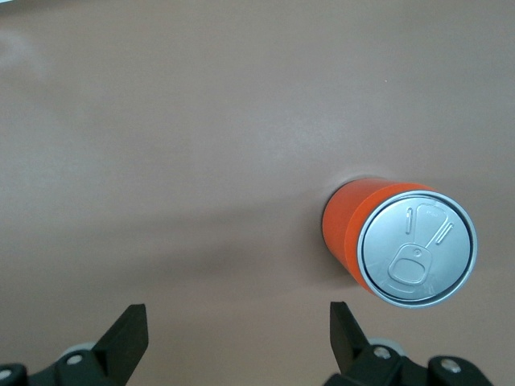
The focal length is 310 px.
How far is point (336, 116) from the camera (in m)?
0.608
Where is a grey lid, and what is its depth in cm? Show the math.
Location: (417, 244)
Opposite edges: (369, 286), (464, 210)
Size in the image = sqrt((464 - 369)^2 + (286 - 210)^2) = 122 px
True size: about 16.3 cm
Distance = focal length * true size / size in the image = 310 * 16.3 / 122 = 41.4 cm
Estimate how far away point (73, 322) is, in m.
0.651
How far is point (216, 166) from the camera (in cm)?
61.9
